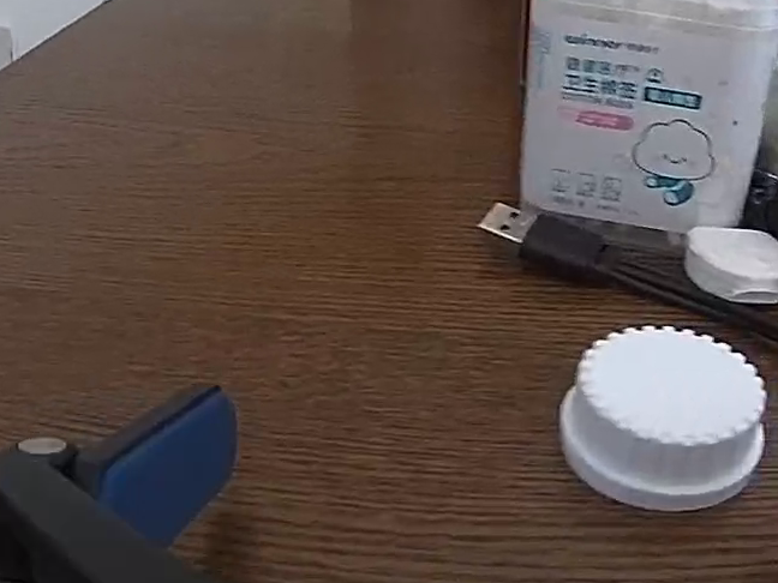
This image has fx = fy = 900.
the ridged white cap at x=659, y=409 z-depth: 162 mm.
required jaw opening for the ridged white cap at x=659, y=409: 39 mm.
